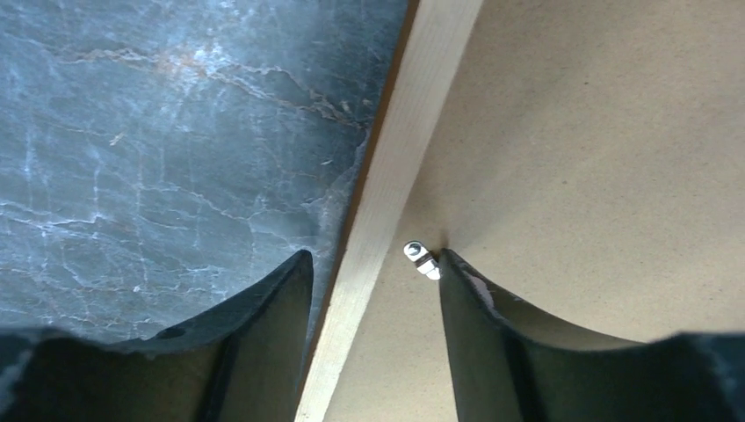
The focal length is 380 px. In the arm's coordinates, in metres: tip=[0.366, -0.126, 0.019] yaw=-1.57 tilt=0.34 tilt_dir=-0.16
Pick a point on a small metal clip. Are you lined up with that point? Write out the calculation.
Small metal clip: pixel (417, 254)
Going straight down, the gripper lands at: (373, 259)
Gap right in the picture ≈ 0.018 m
Gap up in the picture ≈ 0.000 m
Picture right, in the arm's axes = (cos(yaw), sin(yaw)) = (cos(-1.57), sin(-1.57)) = (0.001, -1.000)
Picture up, in the arm's axes = (-sin(yaw), cos(yaw)) = (1.000, 0.001)
Move = gap right * picture right + gap up * picture up = 0.018 * (0.001, -1.000) + 0.000 * (1.000, 0.001) = (0.000, -0.018) m
Target = tip + move = (0.366, -0.126) + (0.000, -0.018) = (0.366, -0.144) m
Length of the move = sqrt(0.000^2 + (-0.018)^2) = 0.018 m
Lined up (within 0.02 m)? 0.018 < 0.02, so yes
